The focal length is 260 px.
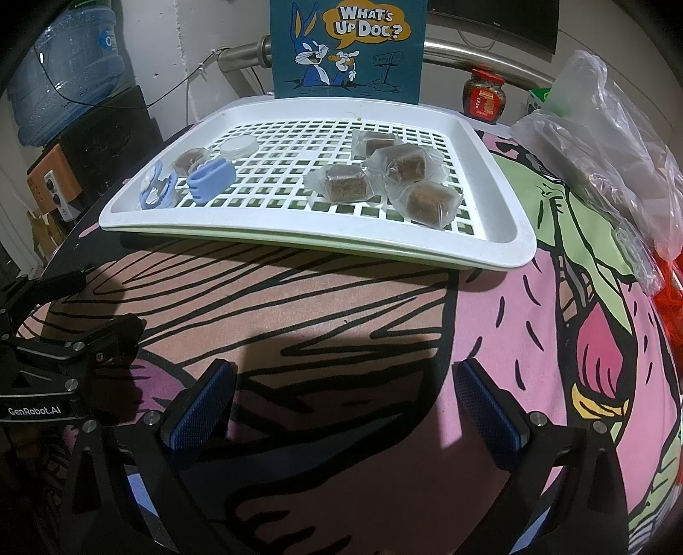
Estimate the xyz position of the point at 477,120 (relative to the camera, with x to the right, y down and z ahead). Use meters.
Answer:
(0.247, -0.305, 0.363)

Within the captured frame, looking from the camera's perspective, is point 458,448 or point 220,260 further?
point 220,260

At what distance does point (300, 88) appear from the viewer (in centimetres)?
35.9

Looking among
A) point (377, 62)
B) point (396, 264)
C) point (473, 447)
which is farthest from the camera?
point (377, 62)

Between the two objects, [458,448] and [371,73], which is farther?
[371,73]

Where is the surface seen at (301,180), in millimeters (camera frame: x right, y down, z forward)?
(-32, -79, 183)

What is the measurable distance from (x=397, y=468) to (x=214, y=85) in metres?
0.67

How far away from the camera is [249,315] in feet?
0.43

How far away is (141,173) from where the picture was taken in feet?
0.57

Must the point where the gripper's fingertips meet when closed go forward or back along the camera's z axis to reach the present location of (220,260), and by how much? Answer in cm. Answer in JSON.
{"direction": "forward", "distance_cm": 2.4}

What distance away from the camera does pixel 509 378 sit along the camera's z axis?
10.6cm

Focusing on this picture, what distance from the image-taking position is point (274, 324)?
0.418 ft

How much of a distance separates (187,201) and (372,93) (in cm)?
35.3

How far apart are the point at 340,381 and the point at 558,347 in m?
0.13

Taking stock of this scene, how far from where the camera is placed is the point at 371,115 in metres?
0.26

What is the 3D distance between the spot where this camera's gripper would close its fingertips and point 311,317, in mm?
27

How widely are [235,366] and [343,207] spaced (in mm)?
114

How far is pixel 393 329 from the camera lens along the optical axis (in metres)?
0.12

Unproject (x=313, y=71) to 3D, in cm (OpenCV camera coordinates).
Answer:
(-5.0, -36.8, 33.5)

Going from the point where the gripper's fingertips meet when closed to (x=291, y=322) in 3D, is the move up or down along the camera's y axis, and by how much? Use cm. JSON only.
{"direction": "up", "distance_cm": 1.9}

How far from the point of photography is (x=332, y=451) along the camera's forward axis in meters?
0.09

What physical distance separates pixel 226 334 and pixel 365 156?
0.17 m

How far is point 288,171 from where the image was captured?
0.19m

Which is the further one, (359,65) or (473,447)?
(359,65)

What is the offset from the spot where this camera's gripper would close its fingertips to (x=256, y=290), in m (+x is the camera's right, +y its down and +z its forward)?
(-0.049, -0.034, 0.010)

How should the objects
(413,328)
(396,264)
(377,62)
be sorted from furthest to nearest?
(377,62) > (396,264) > (413,328)
